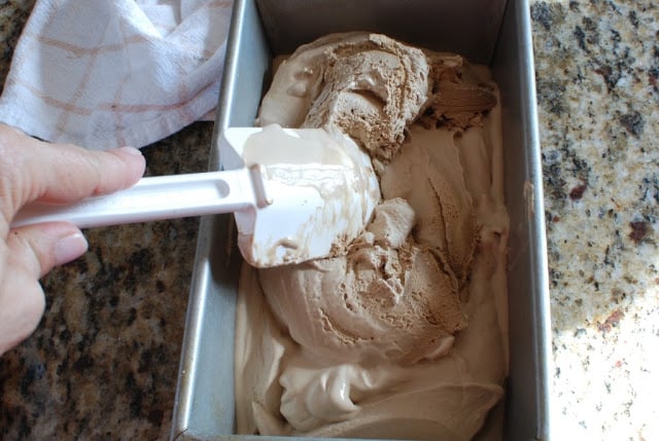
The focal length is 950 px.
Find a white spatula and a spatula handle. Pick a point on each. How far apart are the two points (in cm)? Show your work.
White spatula: at (252, 192), depth ≈ 37.9 cm
Spatula handle: at (158, 199), depth ≈ 36.2 cm
Difference across the image ≈ 3.5 cm
Depth difference = 37.9 − 36.2 = 1.7 cm
Total distance = √(difference across the image² + depth difference²) = √(3.5² + 1.7²) = 3.9 cm
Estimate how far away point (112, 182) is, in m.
0.350
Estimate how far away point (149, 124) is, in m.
0.501
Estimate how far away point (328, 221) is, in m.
0.407
